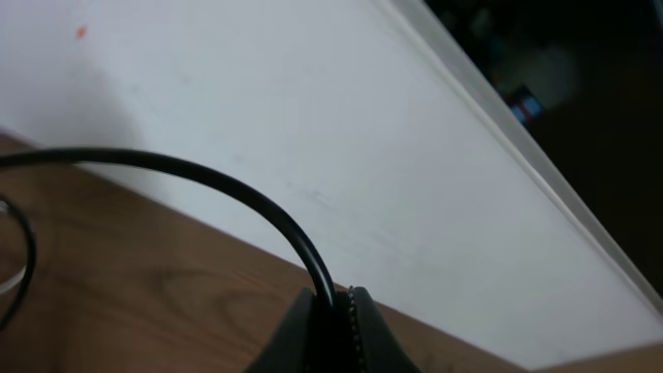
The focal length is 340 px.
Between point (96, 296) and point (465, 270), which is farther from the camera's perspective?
point (465, 270)

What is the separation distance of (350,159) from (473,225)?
0.730 feet

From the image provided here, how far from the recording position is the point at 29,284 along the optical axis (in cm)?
30.5

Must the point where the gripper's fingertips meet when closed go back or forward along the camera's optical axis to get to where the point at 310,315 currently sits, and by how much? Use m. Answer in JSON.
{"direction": "back", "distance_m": 0.018}

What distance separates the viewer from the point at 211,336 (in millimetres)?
396

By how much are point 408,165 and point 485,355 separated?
2.340ft

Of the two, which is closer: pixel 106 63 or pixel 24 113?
pixel 106 63

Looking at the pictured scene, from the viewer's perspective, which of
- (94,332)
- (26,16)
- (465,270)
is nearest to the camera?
(26,16)

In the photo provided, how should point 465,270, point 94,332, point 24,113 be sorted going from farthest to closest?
point 465,270, point 24,113, point 94,332

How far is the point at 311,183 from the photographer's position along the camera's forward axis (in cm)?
42.0

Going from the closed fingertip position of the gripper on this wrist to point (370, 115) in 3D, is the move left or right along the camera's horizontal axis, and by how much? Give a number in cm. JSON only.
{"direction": "right", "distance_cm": 3.9}

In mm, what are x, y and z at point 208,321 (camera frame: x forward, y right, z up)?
(403, -151, -163)

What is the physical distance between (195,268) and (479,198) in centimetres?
37.8

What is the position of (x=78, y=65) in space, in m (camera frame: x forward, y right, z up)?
(0.311, -0.238, 0.113)

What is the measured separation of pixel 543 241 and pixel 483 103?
0.292m

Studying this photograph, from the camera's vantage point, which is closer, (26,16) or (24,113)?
(26,16)

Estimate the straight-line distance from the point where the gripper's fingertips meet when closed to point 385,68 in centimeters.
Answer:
26.6

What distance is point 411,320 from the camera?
70.8 cm

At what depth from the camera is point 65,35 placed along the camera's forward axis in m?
0.292

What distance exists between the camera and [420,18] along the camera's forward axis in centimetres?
30.5

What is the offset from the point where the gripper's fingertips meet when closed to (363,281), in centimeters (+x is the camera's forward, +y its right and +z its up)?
(49.9, 5.3, -13.3)

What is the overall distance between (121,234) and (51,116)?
5.63 inches

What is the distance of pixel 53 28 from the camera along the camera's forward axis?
28.8 centimetres

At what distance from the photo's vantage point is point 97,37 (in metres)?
0.292

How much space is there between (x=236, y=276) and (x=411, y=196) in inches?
10.29

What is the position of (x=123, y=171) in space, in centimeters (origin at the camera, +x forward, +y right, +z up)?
(40.4, -25.4, 1.8)

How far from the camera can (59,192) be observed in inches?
14.22
